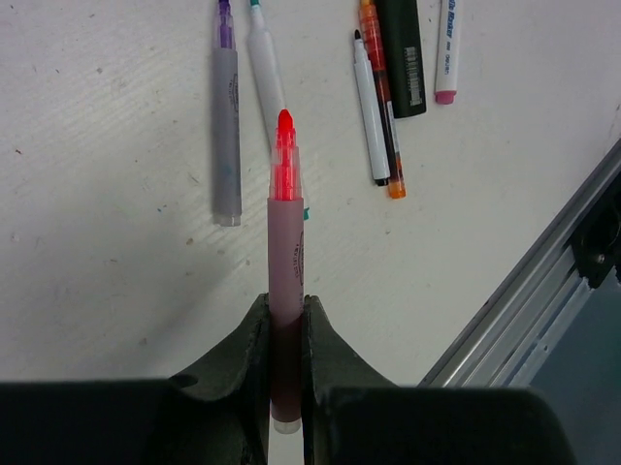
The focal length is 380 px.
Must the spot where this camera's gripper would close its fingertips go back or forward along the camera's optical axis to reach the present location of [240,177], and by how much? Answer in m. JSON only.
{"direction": "forward", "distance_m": 0.034}

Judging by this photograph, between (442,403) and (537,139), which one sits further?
(537,139)

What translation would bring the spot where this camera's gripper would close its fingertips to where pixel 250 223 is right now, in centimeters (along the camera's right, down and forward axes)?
(-2.6, -3.1, 4.7)

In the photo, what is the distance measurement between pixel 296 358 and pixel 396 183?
145mm

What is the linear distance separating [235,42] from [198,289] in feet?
0.392

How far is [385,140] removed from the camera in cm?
22.5

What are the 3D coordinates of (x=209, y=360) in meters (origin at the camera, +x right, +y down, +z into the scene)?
(-0.024, 0.028, 0.083)

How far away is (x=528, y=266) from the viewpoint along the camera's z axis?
1.098 ft

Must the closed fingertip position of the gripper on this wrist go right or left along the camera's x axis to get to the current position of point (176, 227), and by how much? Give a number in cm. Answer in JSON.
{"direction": "left", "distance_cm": 5.7}

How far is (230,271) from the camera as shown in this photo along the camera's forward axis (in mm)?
193

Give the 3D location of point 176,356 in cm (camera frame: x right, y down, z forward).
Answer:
(-6.9, 5.9, 18.4)

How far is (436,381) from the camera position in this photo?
0.287 m

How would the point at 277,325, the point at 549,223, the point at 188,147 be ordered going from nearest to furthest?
the point at 277,325 < the point at 188,147 < the point at 549,223

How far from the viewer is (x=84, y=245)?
158 millimetres

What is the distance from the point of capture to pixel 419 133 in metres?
0.247

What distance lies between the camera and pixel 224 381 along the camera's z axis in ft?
0.231

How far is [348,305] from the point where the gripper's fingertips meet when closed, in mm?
94

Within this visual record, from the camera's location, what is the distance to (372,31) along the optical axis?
210mm

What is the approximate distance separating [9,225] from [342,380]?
14.6cm

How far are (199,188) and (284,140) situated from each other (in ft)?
0.266

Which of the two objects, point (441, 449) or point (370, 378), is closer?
point (441, 449)

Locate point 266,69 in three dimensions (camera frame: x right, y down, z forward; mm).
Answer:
(-24, -81, 183)

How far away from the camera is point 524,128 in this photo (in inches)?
12.03

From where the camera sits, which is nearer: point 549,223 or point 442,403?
point 442,403

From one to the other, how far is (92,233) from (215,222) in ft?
0.174

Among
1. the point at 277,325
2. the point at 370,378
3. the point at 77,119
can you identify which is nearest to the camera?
the point at 370,378

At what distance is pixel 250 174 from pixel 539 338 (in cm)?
31.7
